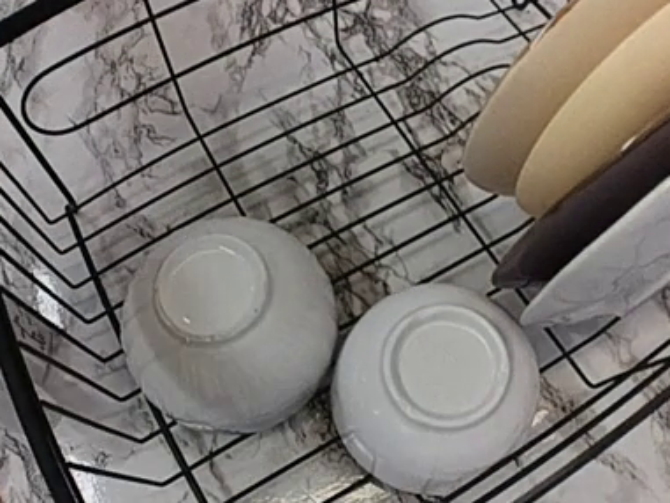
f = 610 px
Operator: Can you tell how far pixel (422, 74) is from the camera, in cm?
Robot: About 44.0 centimetres.
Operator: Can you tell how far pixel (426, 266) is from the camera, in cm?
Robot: About 37.4 centimetres.
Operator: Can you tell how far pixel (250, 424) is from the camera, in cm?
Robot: About 29.0 centimetres.
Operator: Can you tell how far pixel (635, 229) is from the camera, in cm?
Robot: About 20.0 centimetres.
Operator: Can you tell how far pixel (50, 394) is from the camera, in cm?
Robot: About 34.1 centimetres.
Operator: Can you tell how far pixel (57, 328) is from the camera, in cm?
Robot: About 33.2 centimetres.
